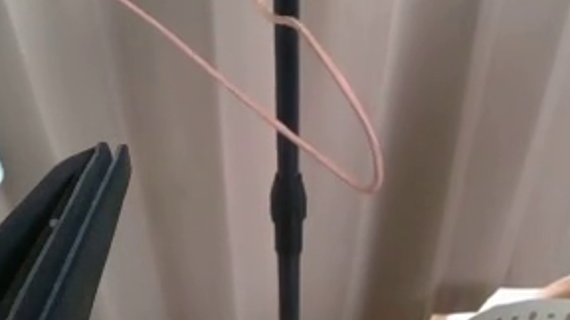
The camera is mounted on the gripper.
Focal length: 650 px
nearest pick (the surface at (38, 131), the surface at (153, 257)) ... The surface at (38, 131).
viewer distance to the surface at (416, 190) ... 1116mm.
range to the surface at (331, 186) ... 1017mm.
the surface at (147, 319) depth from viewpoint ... 1028mm.
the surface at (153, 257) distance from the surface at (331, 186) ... 293mm.
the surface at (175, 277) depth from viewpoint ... 1027mm.
